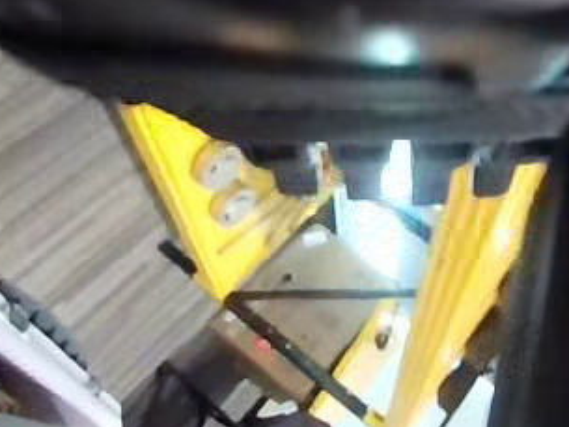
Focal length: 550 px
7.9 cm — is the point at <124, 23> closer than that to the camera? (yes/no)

yes

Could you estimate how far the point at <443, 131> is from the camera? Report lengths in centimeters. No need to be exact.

6 cm from the camera.

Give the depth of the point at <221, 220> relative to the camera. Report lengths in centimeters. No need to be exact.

Looks like 118 cm.

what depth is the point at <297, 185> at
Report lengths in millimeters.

The camera is 104 mm from the point at <297, 185>.

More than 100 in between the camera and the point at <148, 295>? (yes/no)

no

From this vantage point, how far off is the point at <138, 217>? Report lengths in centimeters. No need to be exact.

It's 140 cm away.

